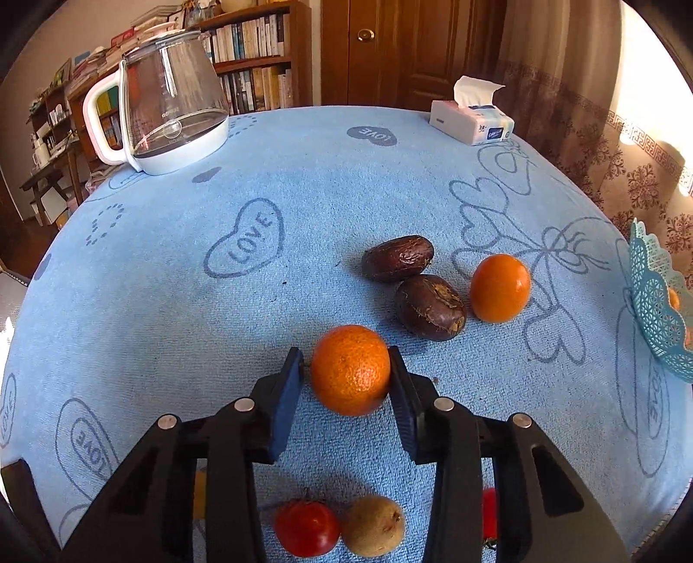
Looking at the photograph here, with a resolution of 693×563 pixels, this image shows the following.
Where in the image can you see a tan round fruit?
(375, 526)

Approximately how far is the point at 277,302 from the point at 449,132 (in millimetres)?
372

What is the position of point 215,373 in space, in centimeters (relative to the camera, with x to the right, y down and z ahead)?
(-6.8, 4.6, 12.4)

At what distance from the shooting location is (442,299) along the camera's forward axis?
0.423 ft

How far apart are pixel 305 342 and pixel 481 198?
213 mm

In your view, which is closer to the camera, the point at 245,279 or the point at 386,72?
the point at 245,279

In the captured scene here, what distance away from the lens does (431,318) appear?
0.121m

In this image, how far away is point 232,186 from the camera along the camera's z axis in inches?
8.92

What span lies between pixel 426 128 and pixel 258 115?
0.905 ft

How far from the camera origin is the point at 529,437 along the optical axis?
0.179 feet

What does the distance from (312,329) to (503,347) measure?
0.114m

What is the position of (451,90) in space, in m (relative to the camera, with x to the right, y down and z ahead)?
(0.512, -0.932, 0.943)

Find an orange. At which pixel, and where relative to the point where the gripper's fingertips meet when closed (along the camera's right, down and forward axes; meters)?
[351, 370], offset (0.003, -0.003, -0.033)

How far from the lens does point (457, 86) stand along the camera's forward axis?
28.5cm

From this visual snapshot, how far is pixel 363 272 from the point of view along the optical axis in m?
0.166

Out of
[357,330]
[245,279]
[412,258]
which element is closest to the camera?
[357,330]

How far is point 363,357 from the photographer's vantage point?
10.0cm

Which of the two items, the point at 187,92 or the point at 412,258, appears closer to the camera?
the point at 412,258

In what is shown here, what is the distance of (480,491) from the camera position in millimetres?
41
